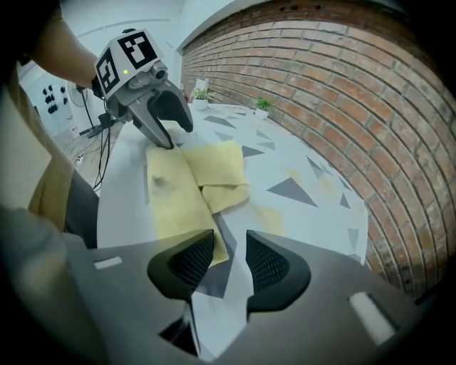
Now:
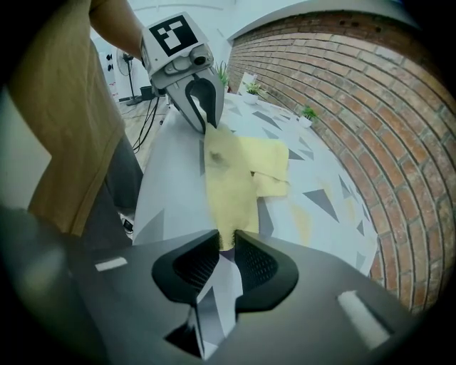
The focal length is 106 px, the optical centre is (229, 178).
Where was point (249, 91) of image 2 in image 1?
[197, 97]
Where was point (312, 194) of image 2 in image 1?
[278, 188]
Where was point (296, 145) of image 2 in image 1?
[253, 139]
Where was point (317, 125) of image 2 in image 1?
[274, 114]
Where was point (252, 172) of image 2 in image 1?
[201, 187]
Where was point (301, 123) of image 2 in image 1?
[257, 116]
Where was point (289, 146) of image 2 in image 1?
[245, 143]
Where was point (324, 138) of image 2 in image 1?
[284, 124]
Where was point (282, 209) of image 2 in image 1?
[244, 216]
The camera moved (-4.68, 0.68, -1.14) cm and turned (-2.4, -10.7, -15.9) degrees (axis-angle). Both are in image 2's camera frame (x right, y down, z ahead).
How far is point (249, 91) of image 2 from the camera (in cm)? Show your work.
Match in image 1: (197, 97)
Lens distortion: too large to triangulate
Depth by eye ≈ 34.8 cm
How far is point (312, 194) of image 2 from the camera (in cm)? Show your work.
Match in image 1: (278, 188)
Lens distortion: too large to triangulate
Depth by eye ≈ 17.5 cm
